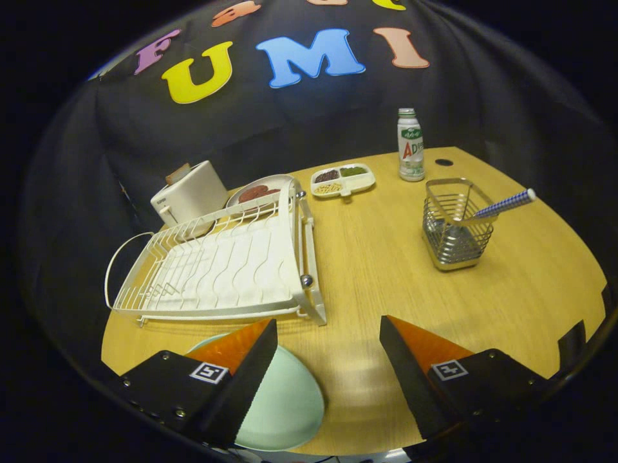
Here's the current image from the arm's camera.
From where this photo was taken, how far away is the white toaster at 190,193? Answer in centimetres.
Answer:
Somewhere near 45.6 centimetres.
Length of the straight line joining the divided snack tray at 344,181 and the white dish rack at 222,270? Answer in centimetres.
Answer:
Straight line: 34.8 centimetres.
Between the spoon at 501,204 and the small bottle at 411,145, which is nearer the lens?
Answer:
The spoon is closest.
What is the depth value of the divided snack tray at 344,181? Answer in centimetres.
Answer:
48.4 centimetres, roughly.
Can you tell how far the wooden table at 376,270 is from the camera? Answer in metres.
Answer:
It's roughly 0.263 metres from the lens.
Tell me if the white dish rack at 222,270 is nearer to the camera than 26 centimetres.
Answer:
no
